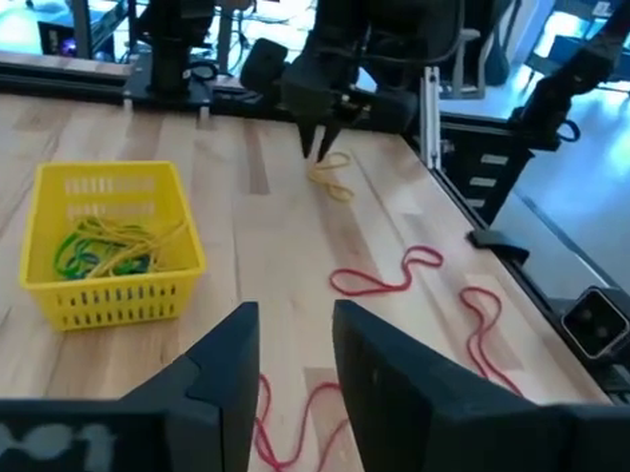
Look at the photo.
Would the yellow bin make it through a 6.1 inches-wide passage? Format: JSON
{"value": true}
